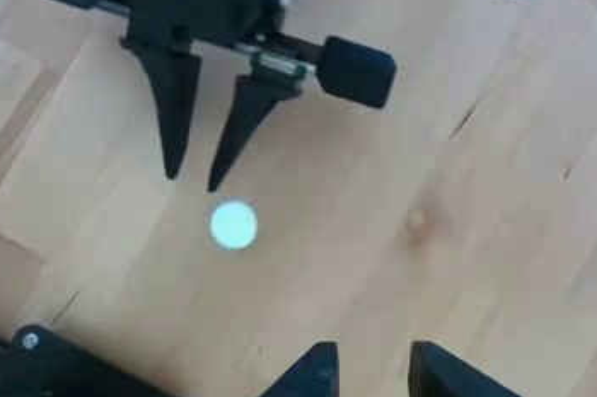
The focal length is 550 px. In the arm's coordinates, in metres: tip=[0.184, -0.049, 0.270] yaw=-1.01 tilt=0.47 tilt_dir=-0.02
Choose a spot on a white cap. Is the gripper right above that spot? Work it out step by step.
White cap: pixel (234, 225)
Going straight down, the gripper lands at: (223, 319)
Gap right in the picture ≈ 0.006 m
Gap up in the picture ≈ 0.064 m
Picture right, in the arm's axes = (cos(yaw), sin(yaw)) = (cos(-1.01), sin(-1.01)) = (0.532, -0.847)
Picture up, in the arm's axes = (-sin(yaw), cos(yaw)) = (0.847, 0.532)
Move = gap right · picture right + gap up · picture up = 0.006 · (0.532, -0.847) + 0.064 · (0.847, 0.532) = (0.057, 0.029) m
Target = tip + move = (0.184, -0.049) + (0.057, 0.029) = (0.241, -0.020) m
Length of the move = √(0.057² + 0.029²) = 0.064 m
Lined up (within 0.02 m)? 0.064 ≥ 0.02, so no
